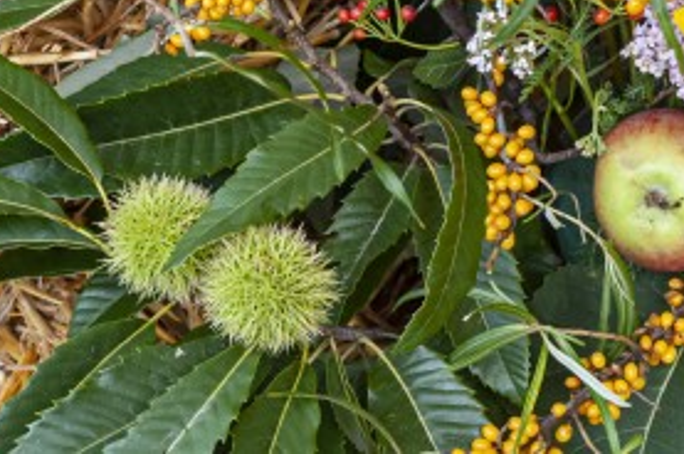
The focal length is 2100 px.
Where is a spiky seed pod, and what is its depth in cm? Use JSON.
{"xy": [267, 287], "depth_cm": 84.7}
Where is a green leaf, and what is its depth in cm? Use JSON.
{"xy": [154, 134], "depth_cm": 89.9}
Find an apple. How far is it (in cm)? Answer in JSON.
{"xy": [672, 188], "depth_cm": 84.8}
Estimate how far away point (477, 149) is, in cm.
88.1
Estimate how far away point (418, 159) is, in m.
0.918
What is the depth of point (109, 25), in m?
0.963
